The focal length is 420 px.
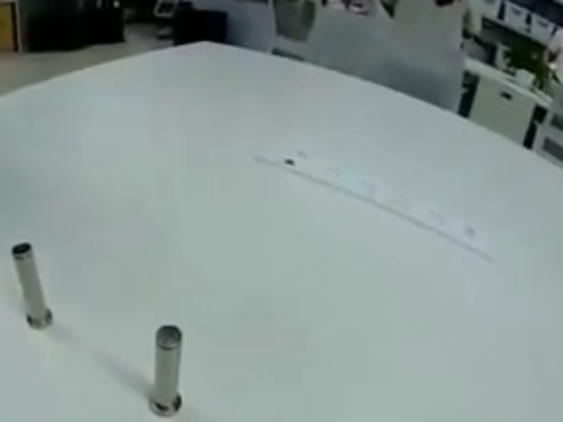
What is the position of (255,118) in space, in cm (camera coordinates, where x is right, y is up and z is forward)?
(-3.2, 13.3, 59.2)

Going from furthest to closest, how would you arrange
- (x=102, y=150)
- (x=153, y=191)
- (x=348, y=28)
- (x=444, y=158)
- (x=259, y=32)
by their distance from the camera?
(x=259, y=32) → (x=348, y=28) → (x=444, y=158) → (x=102, y=150) → (x=153, y=191)

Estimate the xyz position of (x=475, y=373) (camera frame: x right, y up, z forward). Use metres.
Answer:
(0.148, -0.107, 0.263)

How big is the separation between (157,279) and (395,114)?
0.632 m

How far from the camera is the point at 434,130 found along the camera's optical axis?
29.54 inches

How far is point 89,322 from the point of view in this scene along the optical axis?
22.9 cm

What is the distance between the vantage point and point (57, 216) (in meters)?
0.313

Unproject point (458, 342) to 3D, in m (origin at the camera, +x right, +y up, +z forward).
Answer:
(0.140, -0.091, 0.287)

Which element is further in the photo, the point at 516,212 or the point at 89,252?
the point at 516,212

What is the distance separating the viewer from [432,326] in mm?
295

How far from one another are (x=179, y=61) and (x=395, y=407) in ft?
2.661

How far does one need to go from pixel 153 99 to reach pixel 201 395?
19.99 inches

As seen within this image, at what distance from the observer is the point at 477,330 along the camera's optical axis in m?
0.304

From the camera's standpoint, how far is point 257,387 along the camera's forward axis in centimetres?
22.0

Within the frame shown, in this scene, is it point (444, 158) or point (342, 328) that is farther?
point (444, 158)

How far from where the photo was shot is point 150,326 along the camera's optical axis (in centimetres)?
23.8

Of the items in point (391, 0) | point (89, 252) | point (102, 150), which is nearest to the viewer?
point (89, 252)

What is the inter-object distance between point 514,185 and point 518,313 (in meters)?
0.362

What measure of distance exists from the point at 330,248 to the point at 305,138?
0.795 ft

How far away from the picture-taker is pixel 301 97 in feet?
2.415

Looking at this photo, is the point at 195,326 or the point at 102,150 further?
the point at 102,150

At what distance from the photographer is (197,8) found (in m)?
4.423

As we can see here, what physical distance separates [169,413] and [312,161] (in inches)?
14.04
